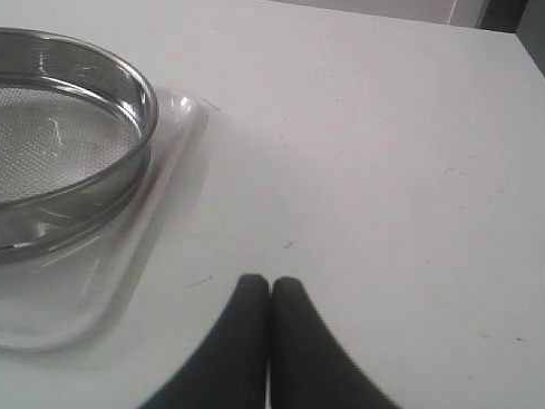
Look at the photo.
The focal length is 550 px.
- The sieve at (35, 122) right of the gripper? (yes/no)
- no
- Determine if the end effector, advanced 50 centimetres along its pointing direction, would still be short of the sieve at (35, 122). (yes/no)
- no
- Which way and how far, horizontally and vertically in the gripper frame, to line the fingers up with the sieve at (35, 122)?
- left by 17.0 centimetres, then down by 3.5 centimetres
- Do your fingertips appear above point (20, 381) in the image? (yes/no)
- yes
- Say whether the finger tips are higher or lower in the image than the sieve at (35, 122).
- lower
